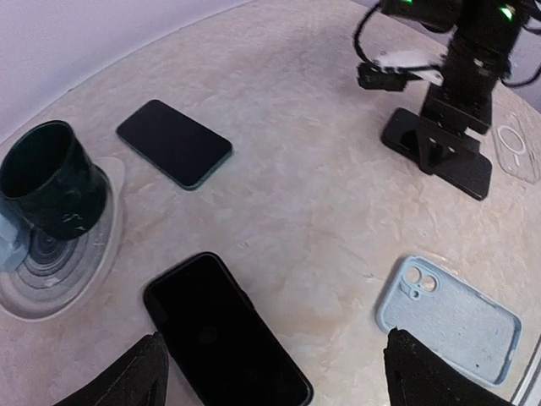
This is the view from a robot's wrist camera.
**Question:** To get the dark green mug sliding toward the phone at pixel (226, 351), which side of it do I hit, left or right, camera view?
**Answer:** left

**Question:** Which side of the phone is the inner side, facing the dark green mug, in the image, left or right?
**Answer:** left

**Question:** Treating the picture as a map oriented with south at the top, which is further south: the phone or the dark green mug?
**Answer:** the dark green mug

